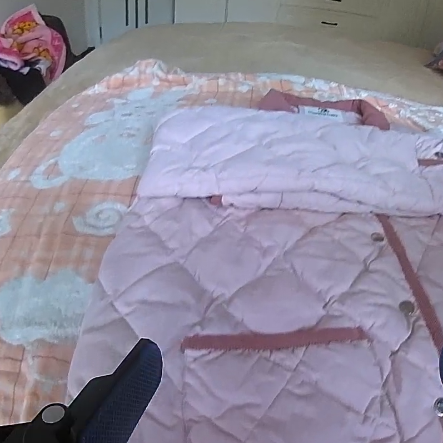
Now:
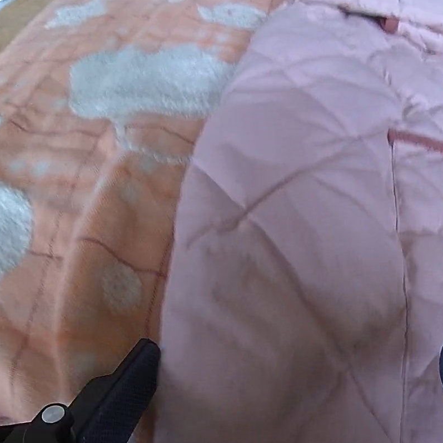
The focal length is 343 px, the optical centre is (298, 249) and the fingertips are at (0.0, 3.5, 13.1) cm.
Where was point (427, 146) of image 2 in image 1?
[209, 347]
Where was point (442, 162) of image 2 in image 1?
[216, 360]
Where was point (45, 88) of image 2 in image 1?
out of view
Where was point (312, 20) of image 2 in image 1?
[147, 225]
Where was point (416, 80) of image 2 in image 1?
[220, 270]
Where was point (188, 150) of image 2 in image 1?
[67, 374]
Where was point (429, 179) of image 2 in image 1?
[203, 379]
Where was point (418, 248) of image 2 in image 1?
[193, 432]
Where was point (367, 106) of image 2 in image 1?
[168, 322]
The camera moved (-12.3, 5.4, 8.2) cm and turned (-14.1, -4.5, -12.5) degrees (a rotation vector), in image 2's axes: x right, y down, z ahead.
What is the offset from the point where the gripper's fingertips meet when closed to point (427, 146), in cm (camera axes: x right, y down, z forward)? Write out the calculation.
In image 1: (209, 347)
Lens distortion: too large to triangulate
Depth ~ 17.2 cm
Right of the camera ~ 7.0 cm
Down from the camera ~ -5.6 cm
From the fingertips = (right, down, depth) - fingertips = (7.0, -5.6, 17.2) - (0.0, 3.5, 13.1) = (7.0, -9.1, 4.1) cm
Would the fingertips close on that exact spot? no
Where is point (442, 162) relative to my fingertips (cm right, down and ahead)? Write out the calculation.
In image 1: (216, 360)
Lens distortion: too large to triangulate
Depth ~ 16.8 cm
Right of the camera ~ 7.7 cm
Down from the camera ~ -4.7 cm
From the fingertips = (right, down, depth) - fingertips = (7.7, -4.7, 16.8) - (0.0, 3.5, 13.1) = (7.7, -8.2, 3.7) cm
Would the fingertips close on that exact spot? no
